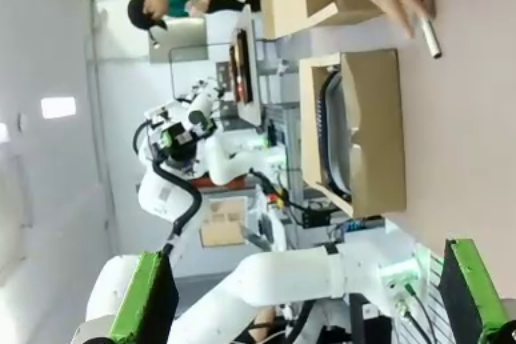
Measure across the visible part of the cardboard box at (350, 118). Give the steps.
Real size ≈ 23.3 cm
Endpoints: (347, 53), (356, 216)
Apparent size = √((356 - 347)² + (216 - 53)²) = 163 px
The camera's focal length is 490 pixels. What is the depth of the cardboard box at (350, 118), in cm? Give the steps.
Depth = focal length × real size / apparent size = 490 × 23.3 / 163 = 70.0 cm
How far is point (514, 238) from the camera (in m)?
0.44
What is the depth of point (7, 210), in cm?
286.3
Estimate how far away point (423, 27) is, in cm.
56.4
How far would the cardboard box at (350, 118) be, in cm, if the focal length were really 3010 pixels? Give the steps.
Depth = focal length × real size / apparent size = 3010 × 23.3 / 163 = 430.3 cm
